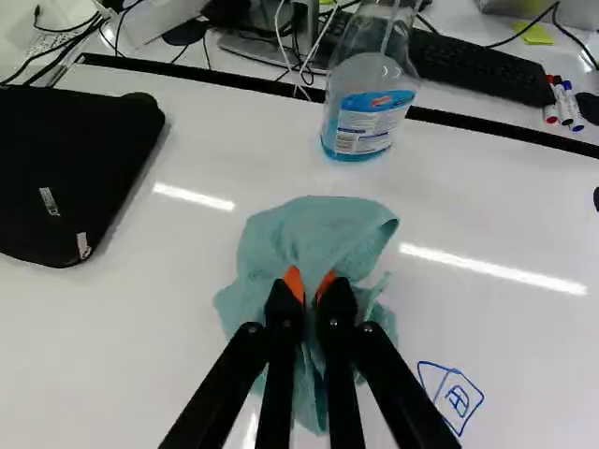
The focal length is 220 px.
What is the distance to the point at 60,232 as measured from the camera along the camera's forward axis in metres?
0.264

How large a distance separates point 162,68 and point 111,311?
43.4cm

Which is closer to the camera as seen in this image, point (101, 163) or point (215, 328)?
point (215, 328)

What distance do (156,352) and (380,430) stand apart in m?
0.263

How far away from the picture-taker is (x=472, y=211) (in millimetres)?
333

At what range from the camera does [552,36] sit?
0.475 metres

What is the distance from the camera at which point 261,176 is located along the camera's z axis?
344 mm

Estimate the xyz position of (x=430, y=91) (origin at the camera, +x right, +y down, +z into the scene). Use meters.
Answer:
(0.227, -0.262, 0.409)

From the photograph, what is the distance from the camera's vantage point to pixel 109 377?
0.245 meters

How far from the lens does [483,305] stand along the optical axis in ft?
0.940

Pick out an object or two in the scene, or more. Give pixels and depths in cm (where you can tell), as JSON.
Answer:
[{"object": "spray bottle", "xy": [367, 93], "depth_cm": 24.8}, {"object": "bunched green towel", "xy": [318, 229]}, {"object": "keyboard", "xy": [477, 70], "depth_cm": 39.4}, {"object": "black case", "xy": [76, 167], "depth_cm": 28.3}]

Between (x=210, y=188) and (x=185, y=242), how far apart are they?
3.45 inches

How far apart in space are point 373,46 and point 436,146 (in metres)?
0.214

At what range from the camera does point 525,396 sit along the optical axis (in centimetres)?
25.1

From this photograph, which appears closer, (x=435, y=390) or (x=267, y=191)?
(x=435, y=390)

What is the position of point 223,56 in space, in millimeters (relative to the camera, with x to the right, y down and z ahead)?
(-162, -337, 422)

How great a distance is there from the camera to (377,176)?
35.0 centimetres

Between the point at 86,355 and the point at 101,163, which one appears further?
the point at 101,163
